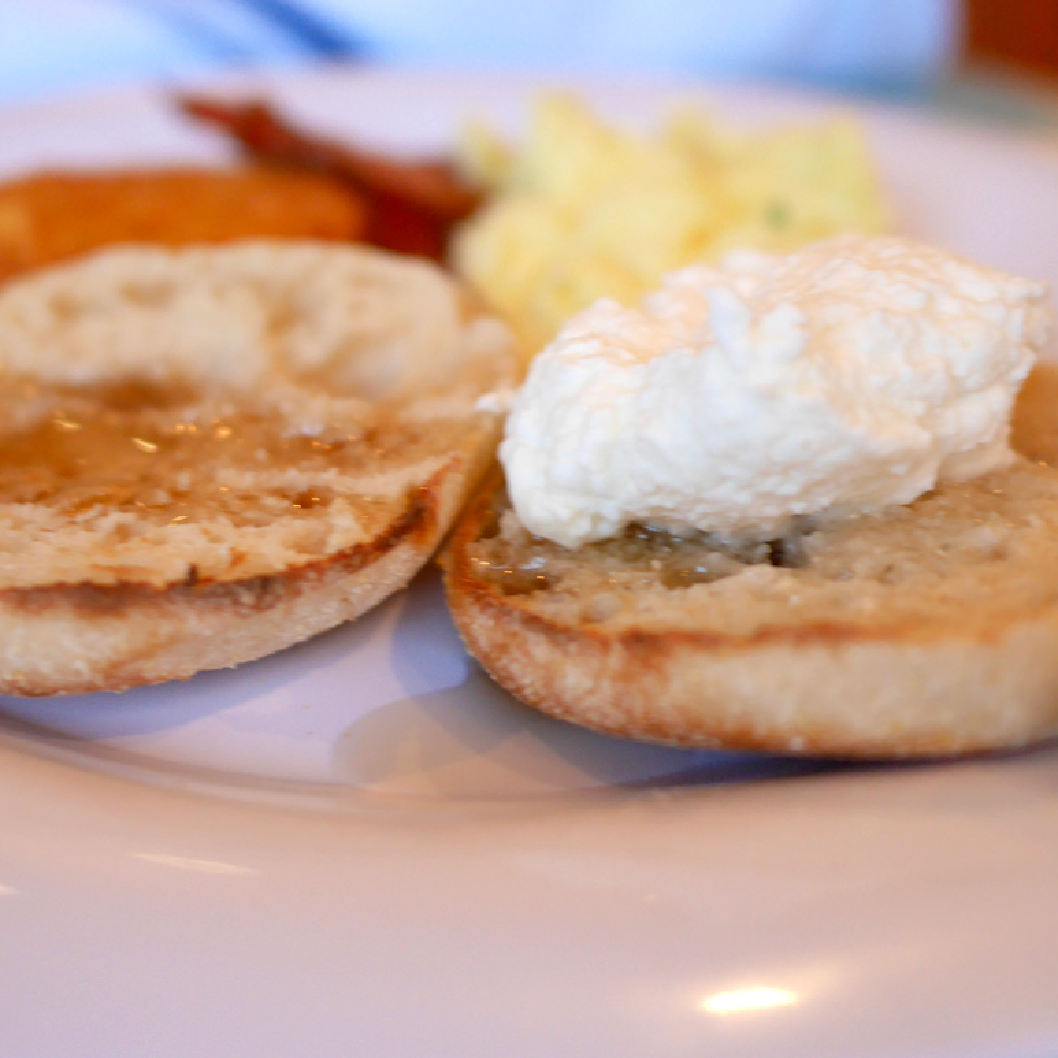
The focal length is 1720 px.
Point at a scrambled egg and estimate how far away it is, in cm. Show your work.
Location: (646, 204)
Opposite edges: (456, 237), (873, 169)
Size in the image = √((873 - 456)² + (237 - 169)²) = 423 px
Physical size ≈ 6.8 cm
Distance = focal length · physical size / size in the image = 1720 · 6.8 / 423 = 27.7 cm
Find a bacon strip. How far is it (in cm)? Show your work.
Location: (377, 178)
Opposite edges: (184, 96), (456, 221)
Size in the image = √((456 - 184)² + (221 - 96)²) = 299 px
Physical size ≈ 5.2 cm
Distance = focal length · physical size / size in the image = 1720 · 5.2 / 299 = 29.9 cm
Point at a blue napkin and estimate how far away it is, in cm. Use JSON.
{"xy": [409, 4], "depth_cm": 36.3}
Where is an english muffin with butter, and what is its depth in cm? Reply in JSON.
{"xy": [836, 513], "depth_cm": 19.9}
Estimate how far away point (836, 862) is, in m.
0.169
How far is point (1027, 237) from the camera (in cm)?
27.9
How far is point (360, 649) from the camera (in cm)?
20.7
